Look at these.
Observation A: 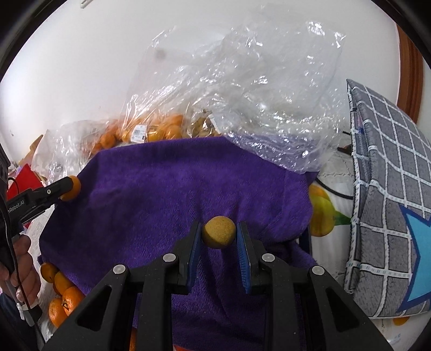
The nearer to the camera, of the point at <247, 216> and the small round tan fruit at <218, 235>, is the small round tan fruit at <218, 235>.
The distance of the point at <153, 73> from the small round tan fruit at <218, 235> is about 12.9 inches.
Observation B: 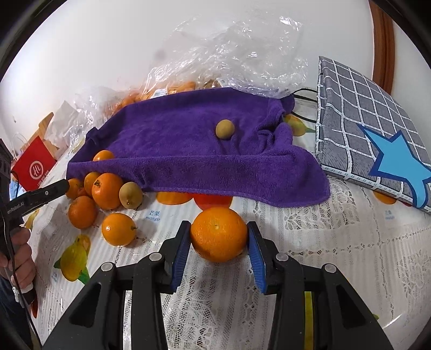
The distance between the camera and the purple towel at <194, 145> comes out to 8.3 inches.
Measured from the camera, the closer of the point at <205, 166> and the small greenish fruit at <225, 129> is the point at <205, 166>.
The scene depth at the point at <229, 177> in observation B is 5.6 inches.
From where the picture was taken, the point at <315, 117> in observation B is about 9.2 inches away.
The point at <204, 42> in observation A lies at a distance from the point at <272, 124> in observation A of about 9.2 inches.
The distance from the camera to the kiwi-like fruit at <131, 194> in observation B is 5.9 inches.
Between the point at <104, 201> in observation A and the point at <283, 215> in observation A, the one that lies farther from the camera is the point at <104, 201> in observation A.
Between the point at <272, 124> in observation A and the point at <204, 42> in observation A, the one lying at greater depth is the point at <204, 42> in observation A.
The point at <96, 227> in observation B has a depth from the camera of 5.9 inches.
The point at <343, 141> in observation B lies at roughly 6.0 inches from the camera.
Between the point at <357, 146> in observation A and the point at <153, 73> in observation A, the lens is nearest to the point at <357, 146> in observation A.
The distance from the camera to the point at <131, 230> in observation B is 5.0 inches.
